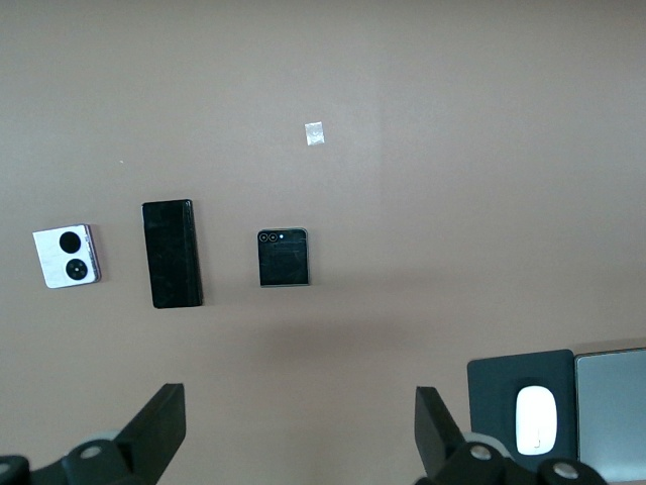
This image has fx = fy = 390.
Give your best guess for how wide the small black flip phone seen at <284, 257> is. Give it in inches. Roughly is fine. roughly 3 inches
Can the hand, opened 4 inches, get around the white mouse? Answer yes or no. yes
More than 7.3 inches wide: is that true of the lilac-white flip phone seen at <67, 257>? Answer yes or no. no
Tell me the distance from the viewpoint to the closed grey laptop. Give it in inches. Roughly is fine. roughly 23 inches
